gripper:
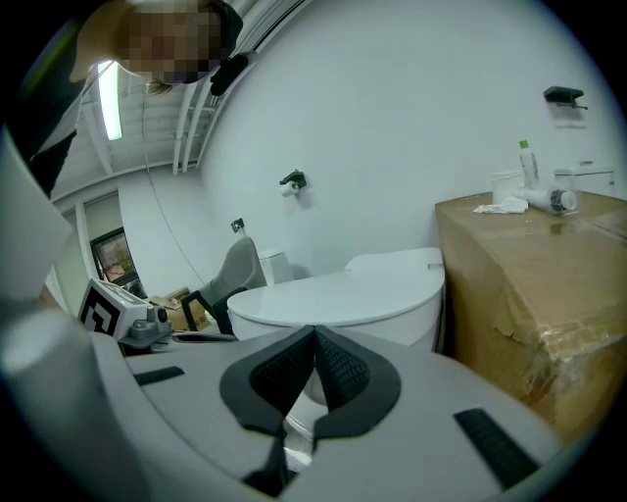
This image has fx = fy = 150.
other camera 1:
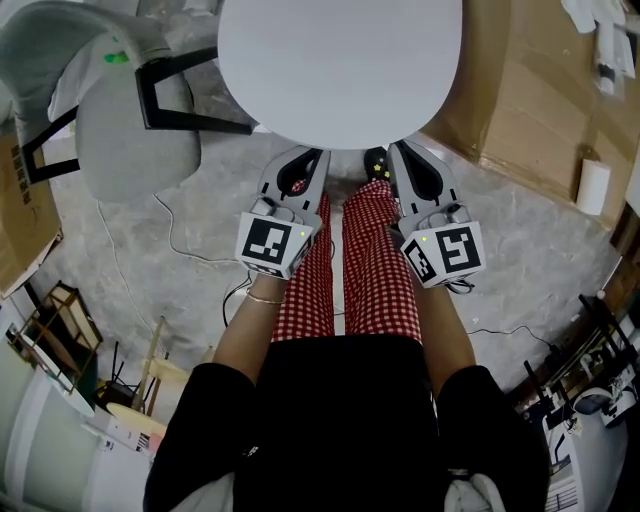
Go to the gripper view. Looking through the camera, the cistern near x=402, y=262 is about 51.3 centimeters away.
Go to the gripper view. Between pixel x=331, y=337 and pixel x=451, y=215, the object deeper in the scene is pixel x=451, y=215.
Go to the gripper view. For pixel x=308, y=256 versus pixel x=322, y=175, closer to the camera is pixel x=322, y=175.
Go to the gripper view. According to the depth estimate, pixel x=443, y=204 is 49.4 centimeters from the camera.
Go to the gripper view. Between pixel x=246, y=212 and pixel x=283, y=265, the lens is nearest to pixel x=283, y=265.
